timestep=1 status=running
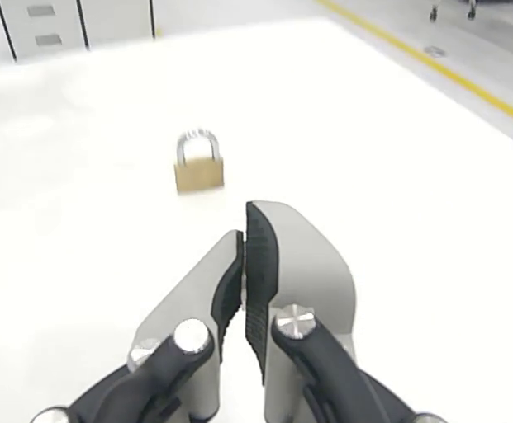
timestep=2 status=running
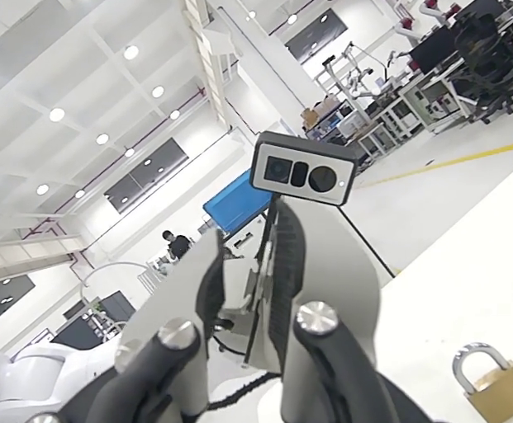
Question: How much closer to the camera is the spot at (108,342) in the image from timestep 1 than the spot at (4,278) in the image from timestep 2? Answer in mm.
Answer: 5887 millimetres.

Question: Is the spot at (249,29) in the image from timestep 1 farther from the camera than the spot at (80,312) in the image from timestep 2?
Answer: No.

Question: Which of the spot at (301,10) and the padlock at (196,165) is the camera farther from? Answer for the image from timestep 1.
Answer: The spot at (301,10).

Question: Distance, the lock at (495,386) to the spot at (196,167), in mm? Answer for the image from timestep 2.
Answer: 6659 millimetres.

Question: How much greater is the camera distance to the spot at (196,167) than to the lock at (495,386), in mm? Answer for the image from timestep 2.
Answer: 6499 millimetres.

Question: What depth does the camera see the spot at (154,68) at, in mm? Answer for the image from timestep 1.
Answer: 560 millimetres.

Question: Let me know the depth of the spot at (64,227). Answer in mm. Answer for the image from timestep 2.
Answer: 6941 millimetres.

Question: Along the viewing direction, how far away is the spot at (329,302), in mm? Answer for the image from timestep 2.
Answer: 104 millimetres.

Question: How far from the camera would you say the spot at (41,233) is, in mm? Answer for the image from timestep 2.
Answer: 6752 millimetres.

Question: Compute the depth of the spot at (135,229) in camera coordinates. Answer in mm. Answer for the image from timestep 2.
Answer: 6752 millimetres.

